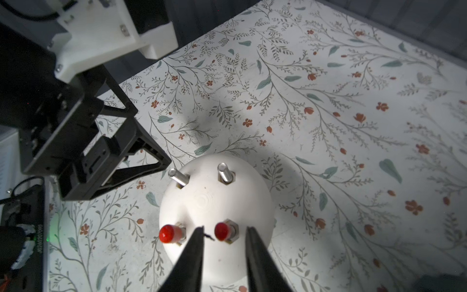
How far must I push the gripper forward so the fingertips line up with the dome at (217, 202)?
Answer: Roughly 3.5 centimetres ahead of the tips.
